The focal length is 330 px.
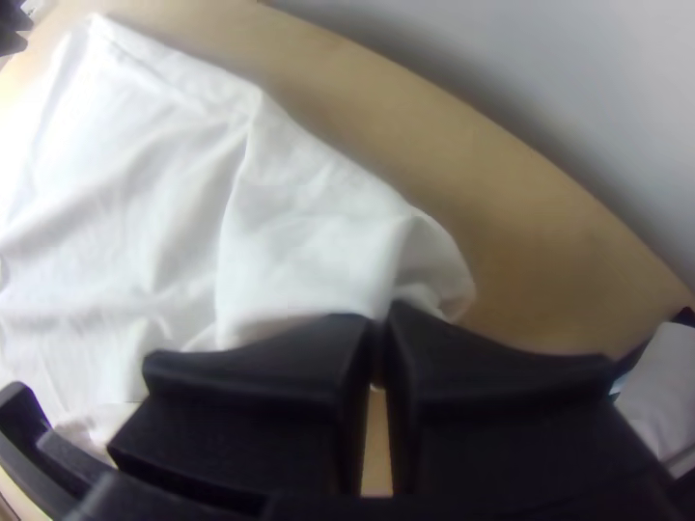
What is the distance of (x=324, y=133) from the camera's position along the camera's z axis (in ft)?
0.77

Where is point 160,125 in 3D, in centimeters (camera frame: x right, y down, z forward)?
(-16.2, -10.7, 23.2)

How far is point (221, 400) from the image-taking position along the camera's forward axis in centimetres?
4.1

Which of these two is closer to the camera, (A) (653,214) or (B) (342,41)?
(B) (342,41)

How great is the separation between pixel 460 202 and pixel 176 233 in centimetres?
20.9

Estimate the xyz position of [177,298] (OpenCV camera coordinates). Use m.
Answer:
(-0.119, 0.029, 0.209)

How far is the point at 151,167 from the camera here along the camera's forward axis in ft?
0.74

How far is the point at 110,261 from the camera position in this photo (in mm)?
211

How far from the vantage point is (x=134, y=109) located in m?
0.23

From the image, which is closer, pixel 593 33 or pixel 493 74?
pixel 593 33

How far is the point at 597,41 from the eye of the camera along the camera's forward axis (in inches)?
7.41

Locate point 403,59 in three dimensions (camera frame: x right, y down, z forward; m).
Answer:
(0.069, -0.259, 0.367)

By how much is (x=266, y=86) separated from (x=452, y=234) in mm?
190

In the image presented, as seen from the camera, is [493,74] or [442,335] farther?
[493,74]

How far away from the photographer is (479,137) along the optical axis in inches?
9.46

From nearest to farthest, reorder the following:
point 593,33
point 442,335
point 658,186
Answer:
point 442,335
point 593,33
point 658,186

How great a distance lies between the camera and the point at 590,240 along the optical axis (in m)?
0.23

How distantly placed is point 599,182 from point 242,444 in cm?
46.5

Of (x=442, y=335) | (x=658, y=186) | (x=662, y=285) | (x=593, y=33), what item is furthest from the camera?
(x=658, y=186)

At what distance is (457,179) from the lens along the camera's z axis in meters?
0.23

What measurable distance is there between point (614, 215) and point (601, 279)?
0.07 metres

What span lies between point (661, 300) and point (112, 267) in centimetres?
49.5

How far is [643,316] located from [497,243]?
0.593 ft
